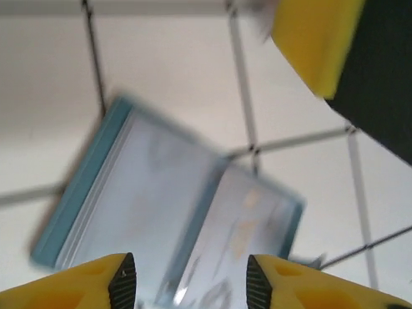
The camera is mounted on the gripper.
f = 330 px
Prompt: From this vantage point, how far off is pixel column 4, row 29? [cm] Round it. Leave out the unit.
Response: 16

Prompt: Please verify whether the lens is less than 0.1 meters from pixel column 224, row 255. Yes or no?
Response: no

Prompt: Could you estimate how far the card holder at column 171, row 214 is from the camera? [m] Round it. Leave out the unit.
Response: 0.20

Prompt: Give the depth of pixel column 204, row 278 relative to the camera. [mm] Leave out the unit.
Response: 212

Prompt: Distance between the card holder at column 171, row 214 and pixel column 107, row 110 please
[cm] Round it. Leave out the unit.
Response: 7

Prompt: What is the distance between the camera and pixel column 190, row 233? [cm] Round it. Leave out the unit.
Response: 21

